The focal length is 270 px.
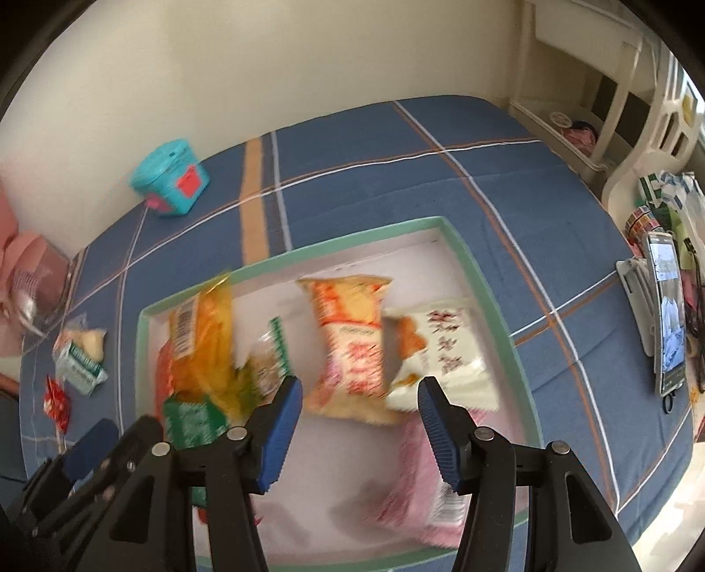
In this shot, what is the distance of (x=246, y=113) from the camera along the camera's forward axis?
0.31 m

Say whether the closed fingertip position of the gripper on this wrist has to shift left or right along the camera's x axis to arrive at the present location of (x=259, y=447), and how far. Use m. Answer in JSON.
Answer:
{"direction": "left", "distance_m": 0.031}

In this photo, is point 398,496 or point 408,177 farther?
point 408,177

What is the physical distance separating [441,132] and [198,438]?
1.372 ft

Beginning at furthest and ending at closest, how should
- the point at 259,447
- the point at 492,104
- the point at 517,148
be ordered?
the point at 492,104
the point at 517,148
the point at 259,447

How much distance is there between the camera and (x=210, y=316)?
0.17 m

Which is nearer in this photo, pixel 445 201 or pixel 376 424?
pixel 376 424

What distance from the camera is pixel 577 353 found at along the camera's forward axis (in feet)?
0.56

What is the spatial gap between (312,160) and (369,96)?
186 millimetres

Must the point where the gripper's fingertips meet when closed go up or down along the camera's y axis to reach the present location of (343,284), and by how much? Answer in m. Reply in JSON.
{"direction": "up", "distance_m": 0.053}

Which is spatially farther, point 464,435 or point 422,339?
point 422,339

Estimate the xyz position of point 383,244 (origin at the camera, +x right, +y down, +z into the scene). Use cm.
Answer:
(2.1, -5.3, 21.6)

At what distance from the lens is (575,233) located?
21.7cm

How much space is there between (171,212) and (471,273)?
368 millimetres

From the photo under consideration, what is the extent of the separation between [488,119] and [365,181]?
26.9 centimetres

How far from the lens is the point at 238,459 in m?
0.07

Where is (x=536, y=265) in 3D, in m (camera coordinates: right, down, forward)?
(0.166, -0.041, 0.208)

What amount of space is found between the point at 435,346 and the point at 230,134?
1.386 ft

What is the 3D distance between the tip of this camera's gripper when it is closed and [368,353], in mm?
30

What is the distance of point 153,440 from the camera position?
10.1 centimetres

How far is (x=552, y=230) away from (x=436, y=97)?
32.6 centimetres

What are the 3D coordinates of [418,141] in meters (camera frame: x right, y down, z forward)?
(0.079, -0.214, 0.291)

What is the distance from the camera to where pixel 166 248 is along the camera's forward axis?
271 mm

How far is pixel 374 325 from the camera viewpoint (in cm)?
16.8

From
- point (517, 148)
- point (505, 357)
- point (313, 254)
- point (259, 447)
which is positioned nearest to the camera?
point (259, 447)

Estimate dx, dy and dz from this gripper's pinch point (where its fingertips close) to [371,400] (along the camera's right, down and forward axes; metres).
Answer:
(0.008, 0.018, 0.027)

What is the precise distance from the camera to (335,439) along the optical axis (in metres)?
0.17
